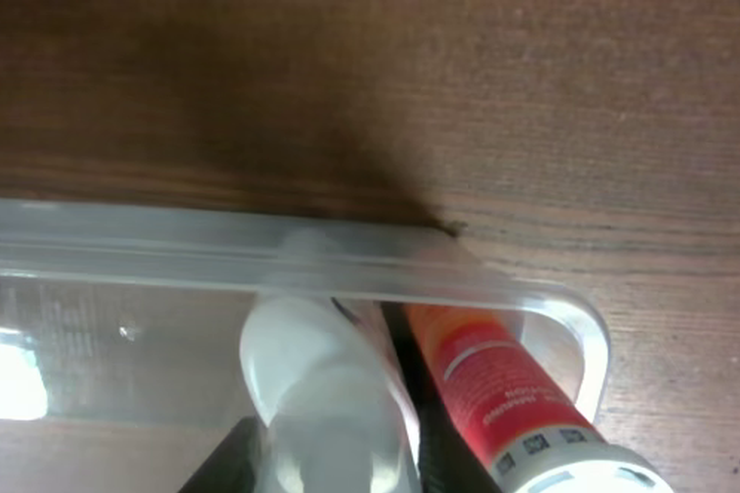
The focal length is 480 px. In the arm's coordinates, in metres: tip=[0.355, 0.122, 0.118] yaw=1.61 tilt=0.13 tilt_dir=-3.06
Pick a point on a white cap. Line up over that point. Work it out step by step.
White cap: pixel (595, 492)
Where the gripper would land: (324, 259)
Error right in the image ≈ 0.047 m
Error up in the image ≈ 0.000 m
Image right, in the arm's axes = (cos(yaw), sin(yaw)) = (cos(1.61), sin(1.61)) = (-0.039, 0.999)
Image up, in the arm's axes = (-sin(yaw), cos(yaw)) = (-0.999, -0.039)
Move = error right × image right + error up × image up = 0.047 × (-0.039, 0.999) + 0.000 × (-0.999, -0.039) = (-0.002, 0.047) m
Target = tip + move = (0.355, 0.122) + (-0.002, 0.047) = (0.353, 0.169) m
Length of the move = √((-0.002)² + 0.047²) = 0.047 m
Lined up already (within 0.02 m)? 0.047 ≥ 0.02, so no
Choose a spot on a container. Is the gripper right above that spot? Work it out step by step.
Container: pixel (85, 297)
Where the gripper would land: (324, 259)
Error right in the image ≈ -0.111 m
Error up in the image ≈ -0.021 m
Image right, in the arm's axes = (cos(yaw), sin(yaw)) = (cos(1.61), sin(1.61)) = (-0.039, 0.999)
Image up, in the arm's axes = (-sin(yaw), cos(yaw)) = (-0.999, -0.039)
Move = error right × image right + error up × image up = -0.111 × (-0.039, 0.999) + (-0.021) × (-0.999, -0.039) = (0.025, -0.110) m
Target = tip + move = (0.355, 0.122) + (0.025, -0.110) = (0.380, 0.012) m
Length of the move = √(0.025² + (-0.110)²) = 0.113 m
Lined up (within 0.02 m)? 0.113 ≥ 0.02, so no
